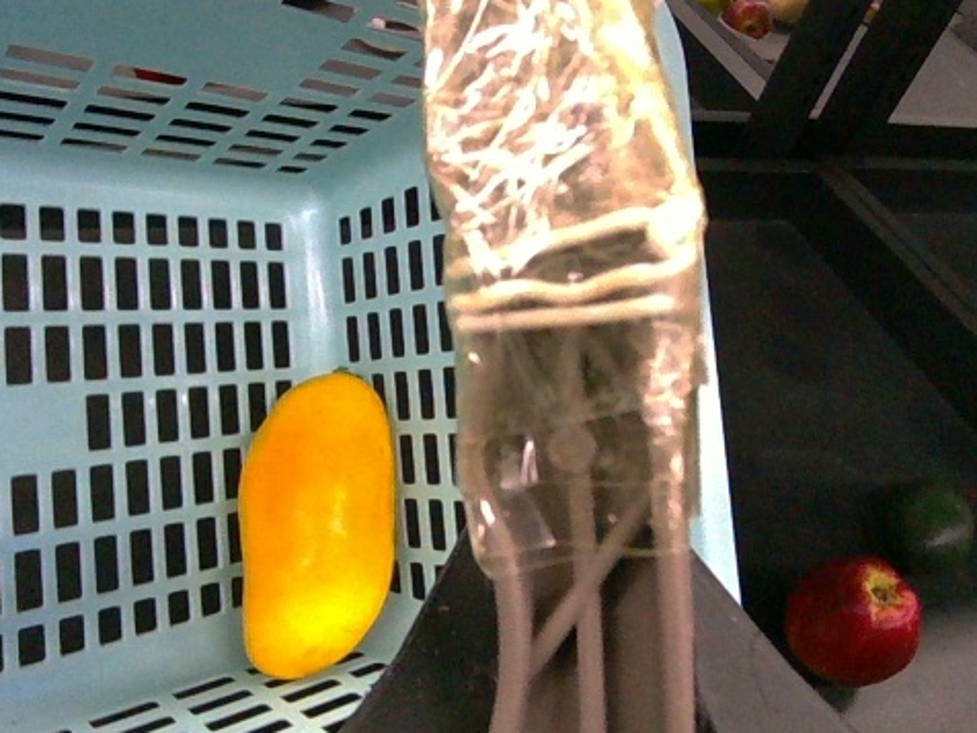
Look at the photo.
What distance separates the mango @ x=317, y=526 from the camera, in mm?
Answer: Its depth is about 296 mm.
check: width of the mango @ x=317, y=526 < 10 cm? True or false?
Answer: True.
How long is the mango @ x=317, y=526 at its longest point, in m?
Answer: 0.112 m end to end.
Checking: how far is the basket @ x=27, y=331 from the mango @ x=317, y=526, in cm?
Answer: approx 13.2 cm
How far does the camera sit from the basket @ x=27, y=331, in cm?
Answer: Roughly 30.2 cm from the viewpoint.
